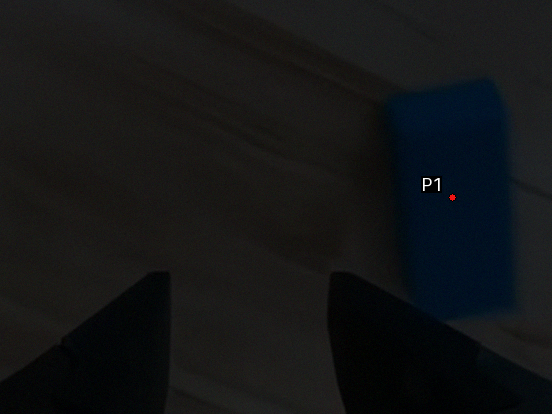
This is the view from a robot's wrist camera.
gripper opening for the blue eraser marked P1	2.4 centimeters
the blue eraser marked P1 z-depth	12.0 centimeters
